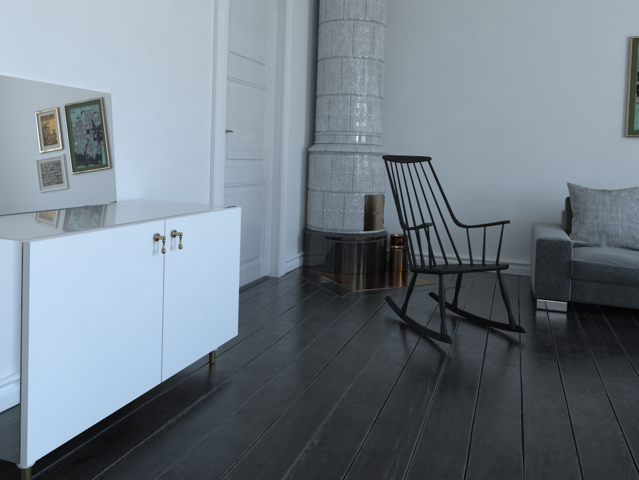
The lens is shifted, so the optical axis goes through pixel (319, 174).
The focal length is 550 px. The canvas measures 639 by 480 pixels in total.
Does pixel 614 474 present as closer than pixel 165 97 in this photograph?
Yes

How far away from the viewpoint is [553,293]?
3.64m

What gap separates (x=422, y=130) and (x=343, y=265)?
4.78 feet

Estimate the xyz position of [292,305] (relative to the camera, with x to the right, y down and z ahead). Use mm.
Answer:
(-174, 856, 3599)

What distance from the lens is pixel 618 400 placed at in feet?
7.56

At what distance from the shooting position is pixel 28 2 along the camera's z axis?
2.09 metres

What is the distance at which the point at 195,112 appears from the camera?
3.21 metres

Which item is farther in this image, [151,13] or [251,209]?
[251,209]

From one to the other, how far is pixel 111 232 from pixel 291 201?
2.93m

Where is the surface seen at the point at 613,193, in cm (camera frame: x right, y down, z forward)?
(217, 14, 406)

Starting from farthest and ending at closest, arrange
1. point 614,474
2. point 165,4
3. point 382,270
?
point 382,270 > point 165,4 > point 614,474

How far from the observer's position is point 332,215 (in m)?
4.65

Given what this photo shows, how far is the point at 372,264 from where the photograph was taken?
4.69m

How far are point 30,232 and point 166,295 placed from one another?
4.34 metres

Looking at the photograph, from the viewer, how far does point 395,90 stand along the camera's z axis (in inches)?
202

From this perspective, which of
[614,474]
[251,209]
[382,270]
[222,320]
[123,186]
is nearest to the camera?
[614,474]

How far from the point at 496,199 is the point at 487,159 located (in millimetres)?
361

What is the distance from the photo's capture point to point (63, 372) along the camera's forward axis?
1600 millimetres

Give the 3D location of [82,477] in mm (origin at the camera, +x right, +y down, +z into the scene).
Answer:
(-712, 909, 1652)

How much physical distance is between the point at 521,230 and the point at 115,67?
365cm

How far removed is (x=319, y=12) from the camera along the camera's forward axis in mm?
4898

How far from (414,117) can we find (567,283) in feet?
6.79

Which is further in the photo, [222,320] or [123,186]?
[123,186]
